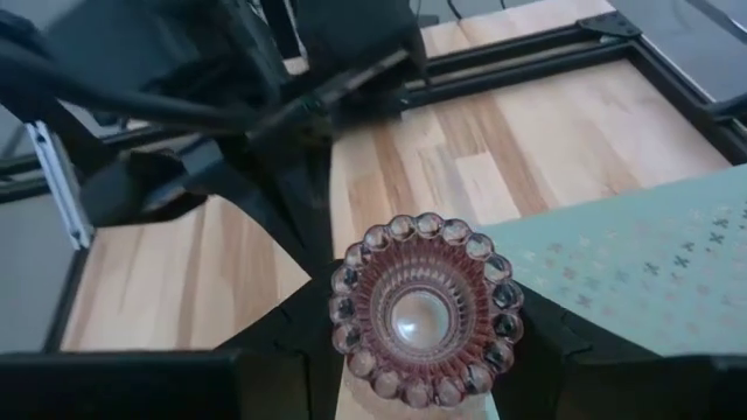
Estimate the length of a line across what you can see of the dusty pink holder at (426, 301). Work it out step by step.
Actual size ≈ 3.7 cm
Edges: (330, 310), (517, 310)
Size in pixels = 517 - 330 = 187 px
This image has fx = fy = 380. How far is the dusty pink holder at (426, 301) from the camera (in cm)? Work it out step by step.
Distance from the camera = focal length · actual size / size in pixels = 380 · 3.7 / 187 = 7.5 cm
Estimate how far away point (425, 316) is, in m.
0.079
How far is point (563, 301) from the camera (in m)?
0.193
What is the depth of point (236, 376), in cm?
3.7
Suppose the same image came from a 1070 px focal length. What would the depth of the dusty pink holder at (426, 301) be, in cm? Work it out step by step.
Distance from the camera = focal length · actual size / size in pixels = 1070 · 3.7 / 187 = 21.2 cm
